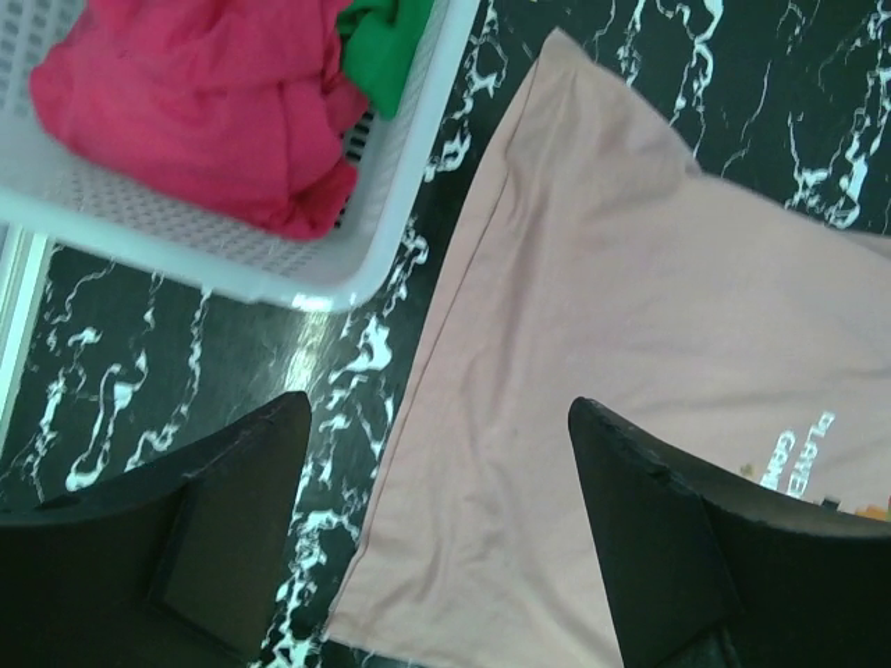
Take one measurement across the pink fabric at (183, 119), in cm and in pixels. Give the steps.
Physical size ≈ 18.5 cm
Opposite edges: (41, 119), (357, 119)
Apparent size = 357 - 41 = 316 px
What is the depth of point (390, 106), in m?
0.324
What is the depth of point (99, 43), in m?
0.291
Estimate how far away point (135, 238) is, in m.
0.279
